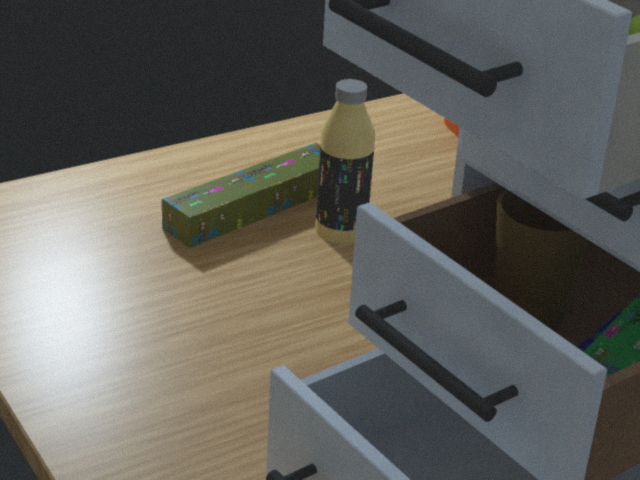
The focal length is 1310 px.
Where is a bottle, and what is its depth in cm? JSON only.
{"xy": [344, 163], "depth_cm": 128.8}
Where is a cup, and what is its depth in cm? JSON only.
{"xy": [536, 259], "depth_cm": 94.5}
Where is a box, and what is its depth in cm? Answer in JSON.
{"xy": [242, 197], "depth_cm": 133.4}
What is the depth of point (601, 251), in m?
1.098
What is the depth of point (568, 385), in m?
0.804
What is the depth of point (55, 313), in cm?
120.7
